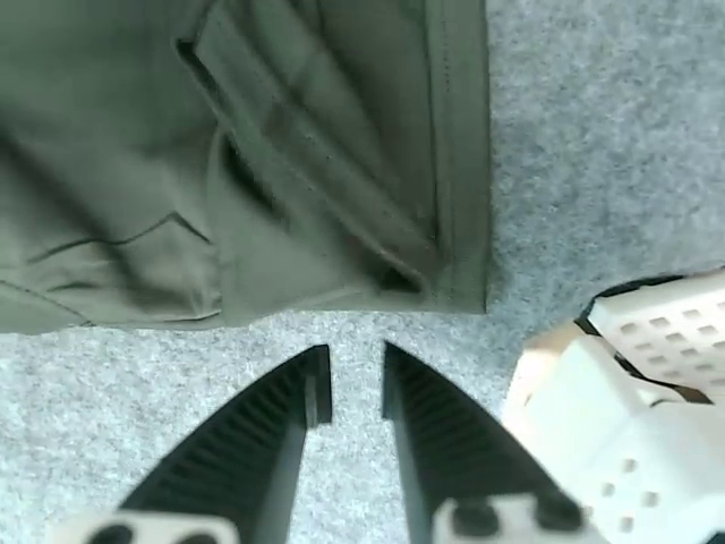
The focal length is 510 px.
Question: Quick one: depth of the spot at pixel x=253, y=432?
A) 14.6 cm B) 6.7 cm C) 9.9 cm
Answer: C

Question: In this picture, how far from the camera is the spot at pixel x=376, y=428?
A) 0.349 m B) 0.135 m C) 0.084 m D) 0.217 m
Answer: D

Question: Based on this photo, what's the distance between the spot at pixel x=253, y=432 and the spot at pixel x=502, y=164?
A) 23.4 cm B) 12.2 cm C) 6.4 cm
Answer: B

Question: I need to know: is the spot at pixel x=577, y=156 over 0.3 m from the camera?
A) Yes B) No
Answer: B

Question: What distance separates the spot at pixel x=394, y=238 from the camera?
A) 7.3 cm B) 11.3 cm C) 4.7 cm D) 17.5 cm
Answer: D

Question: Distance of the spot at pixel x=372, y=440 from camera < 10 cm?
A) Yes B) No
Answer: B

